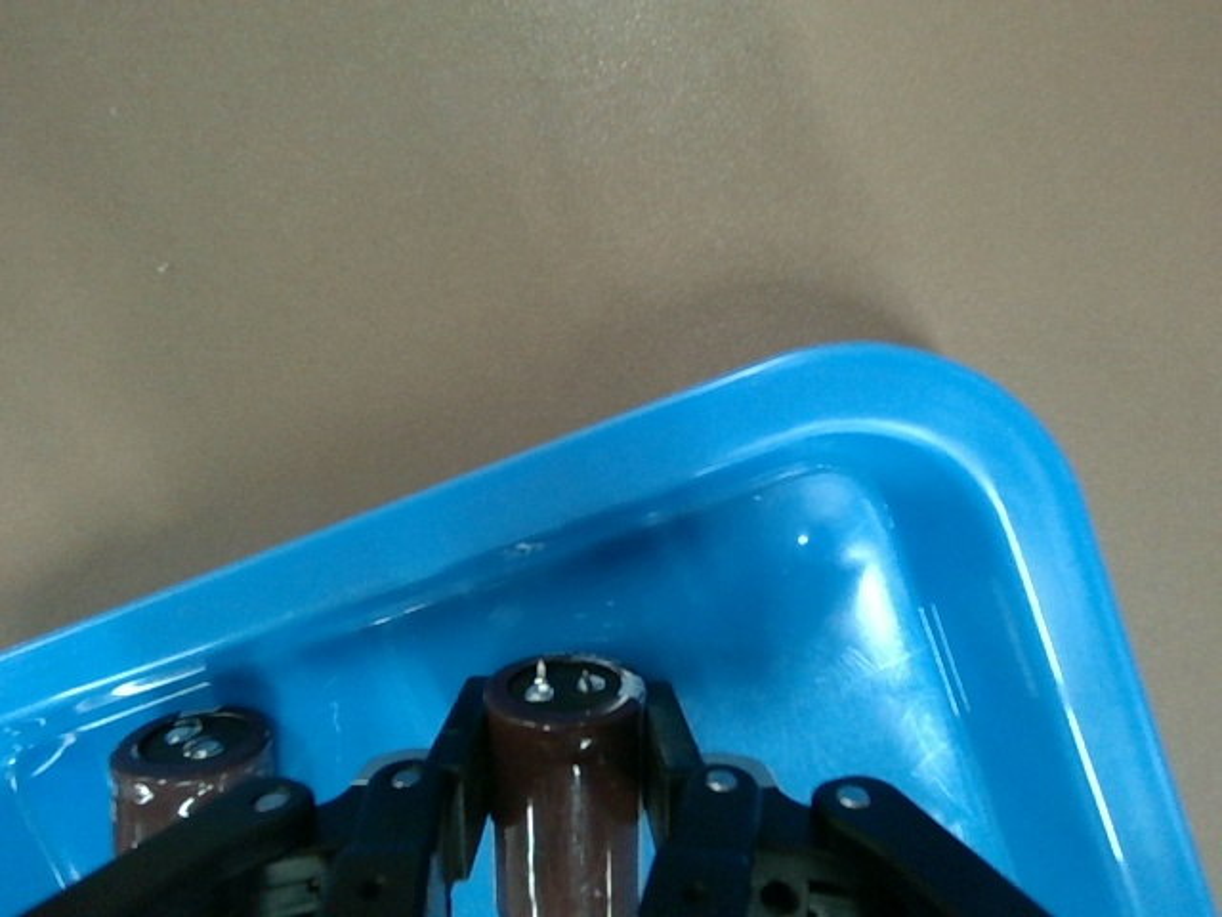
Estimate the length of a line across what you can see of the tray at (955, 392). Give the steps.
True size ≈ 17.9 cm
Edge pixels: (75, 627), (1121, 630)
Apparent size = √((1121 − 75)² + (630 − 627)²) = 1046 px
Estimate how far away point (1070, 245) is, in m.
0.133
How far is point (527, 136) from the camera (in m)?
0.142
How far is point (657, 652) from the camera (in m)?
0.153
